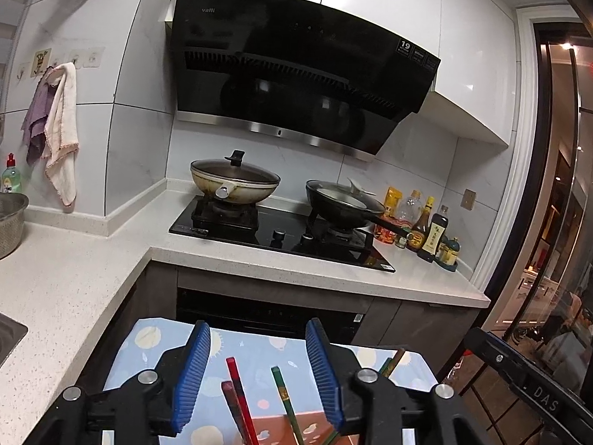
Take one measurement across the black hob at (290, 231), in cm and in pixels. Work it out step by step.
Physical size ≈ 71.2 cm
Edges: (182, 212), (373, 246)
Size in the image = √((373 − 182)² + (246 − 212)²) = 194 px
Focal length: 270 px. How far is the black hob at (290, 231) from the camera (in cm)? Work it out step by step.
Distance = focal length × physical size / size in the image = 270 × 71.2 / 194 = 99.1 cm
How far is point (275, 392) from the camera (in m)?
0.41
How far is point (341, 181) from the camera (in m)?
1.19
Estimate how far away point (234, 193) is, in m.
0.82
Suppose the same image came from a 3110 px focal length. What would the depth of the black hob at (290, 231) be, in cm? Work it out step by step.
Distance = focal length × physical size / size in the image = 3110 × 71.2 / 194 = 1141.4 cm
